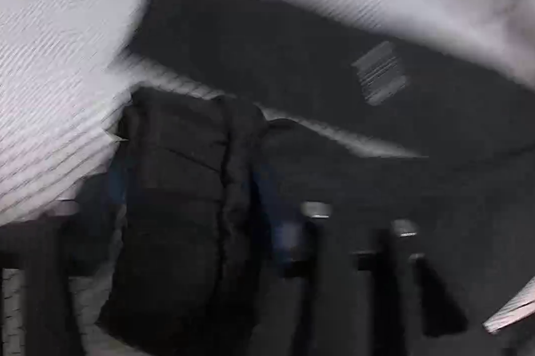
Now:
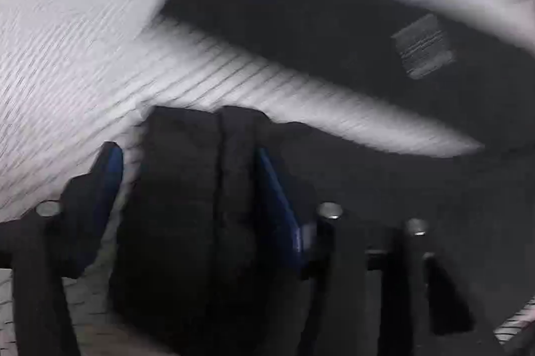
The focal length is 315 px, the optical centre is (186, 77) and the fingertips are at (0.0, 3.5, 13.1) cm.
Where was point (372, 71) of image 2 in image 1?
[331, 99]
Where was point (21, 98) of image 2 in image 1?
[1, 122]
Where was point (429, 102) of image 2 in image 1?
[388, 127]
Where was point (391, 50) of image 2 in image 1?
[351, 77]
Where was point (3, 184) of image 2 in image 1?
out of view
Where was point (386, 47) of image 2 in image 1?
[346, 75]
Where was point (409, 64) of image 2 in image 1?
[367, 91]
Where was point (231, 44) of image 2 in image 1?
[192, 77]
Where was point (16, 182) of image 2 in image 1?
out of view
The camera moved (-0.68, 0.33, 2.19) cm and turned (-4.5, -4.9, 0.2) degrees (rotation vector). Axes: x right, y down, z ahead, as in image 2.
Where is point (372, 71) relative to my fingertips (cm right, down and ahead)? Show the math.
Same point in image 1: (331, 99)
Lens distortion: too large to triangulate
Depth by eye ~ 23.6 cm
Right of the camera ~ 16.0 cm
Down from the camera ~ -0.5 cm
From the fingertips = (right, down, depth) - fingertips = (16.0, -0.5, 23.6) - (0.0, 3.5, 13.1) = (16.0, -4.0, 10.5) cm
Between the fingers? no
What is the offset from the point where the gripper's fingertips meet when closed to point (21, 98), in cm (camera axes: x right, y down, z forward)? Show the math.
Same point in image 1: (1, 122)
Lens distortion: too large to triangulate
Depth by eye ~ 19.8 cm
Right of the camera ~ -11.6 cm
Down from the camera ~ 1.4 cm
From the fingertips = (right, down, depth) - fingertips = (-11.6, 1.4, 19.8) - (0.0, 3.5, 13.1) = (-11.6, -2.1, 6.7) cm
Between the fingers? no
